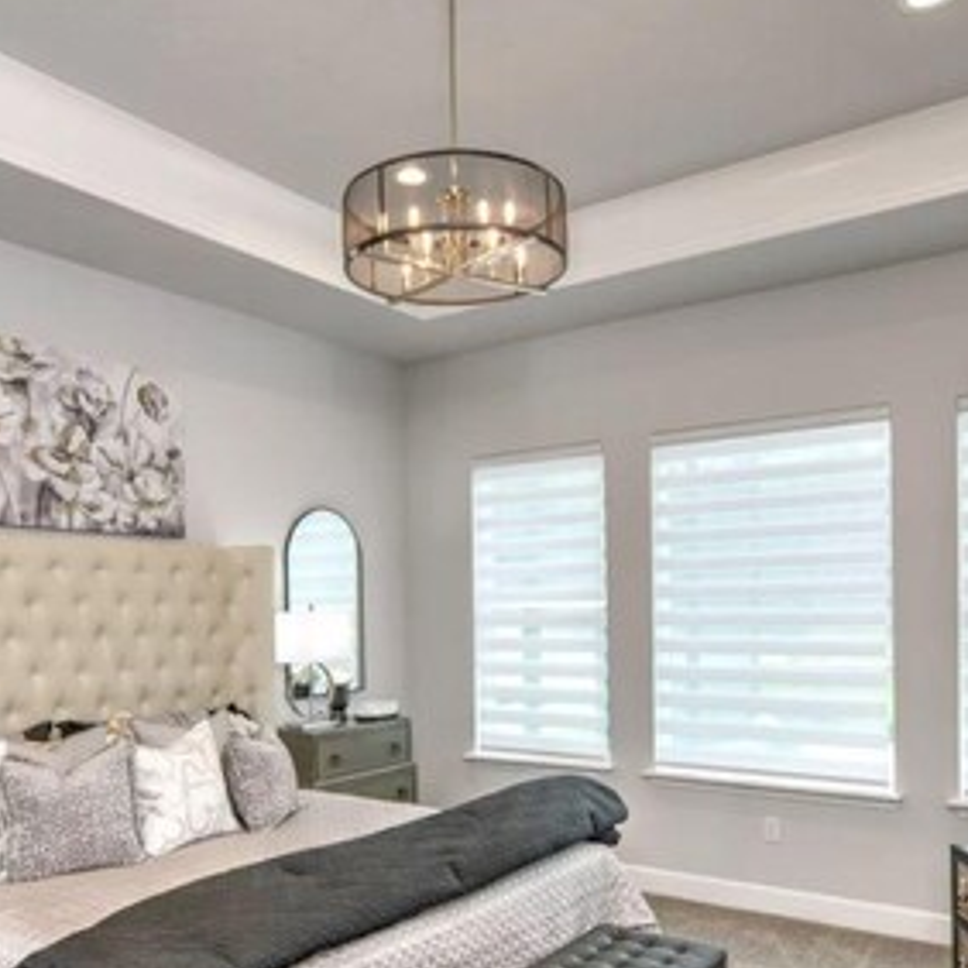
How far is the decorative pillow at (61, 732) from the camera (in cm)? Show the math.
Opposite edges: (25, 729), (99, 727)
Physical size ≈ 28.4 cm
Size in the image = sqrt((99 - 25)^2 + (729 - 727)^2) = 74 px
Focal length ≈ 980 px
Distance from the camera = focal length * physical size / size in the image = 980 * 28.4 / 74 = 376.1 cm
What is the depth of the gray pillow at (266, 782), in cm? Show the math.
Opposite edges: (260, 734), (260, 831)
Physical size ≈ 36.0 cm
Size in the image = 831 - 734 = 97 px
Distance from the camera = focal length * physical size / size in the image = 980 * 36.0 / 97 = 363.7 cm
